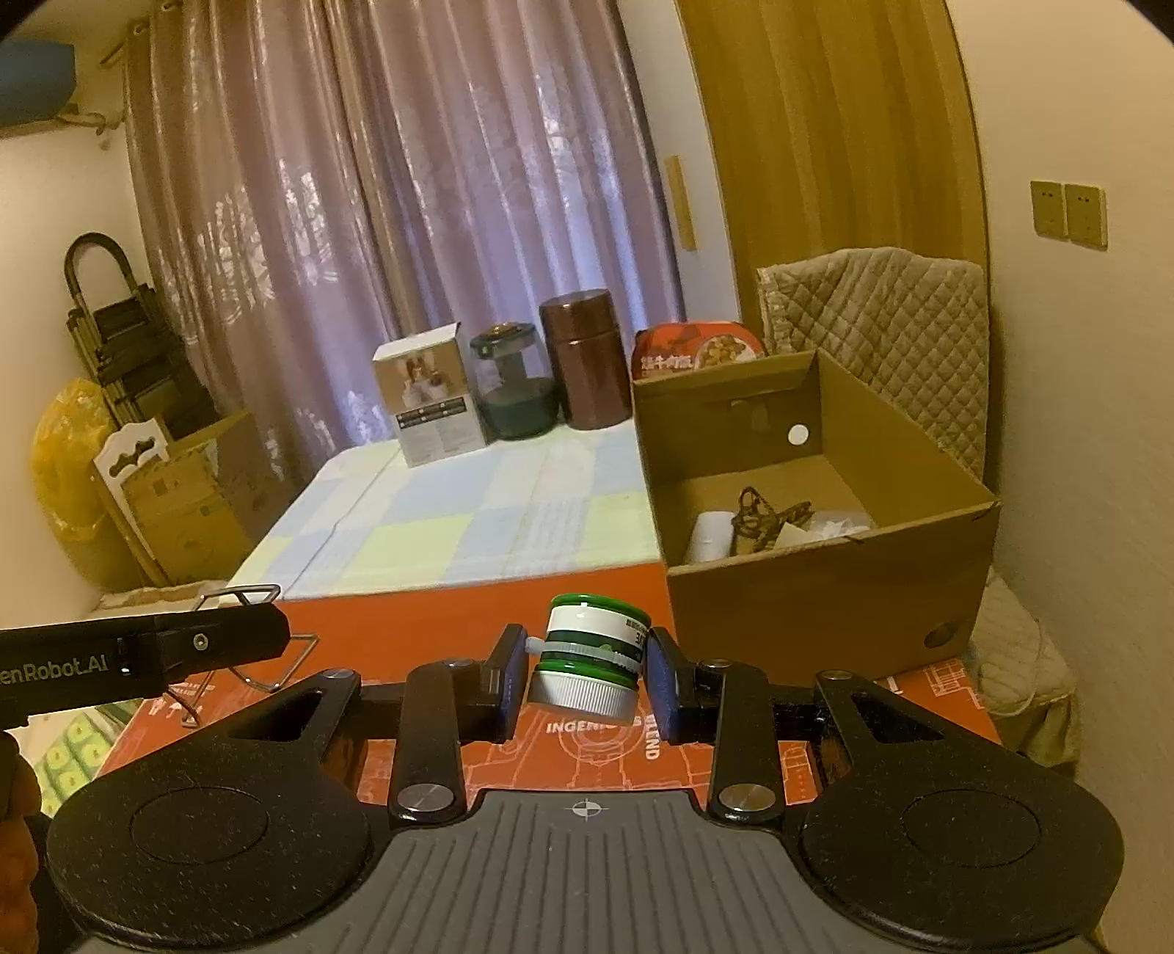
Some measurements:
How long does the brown canister at pixel (585, 343) measure from end to end (millimeters)? Digits only.
202
Can you estimate how wide the brown canister at pixel (585, 343) actually is (millimeters)? Digits only.
105
Between the brown canister at pixel (585, 343) and the cardboard box at pixel (205, 505), which is nearer the lens?
brown canister
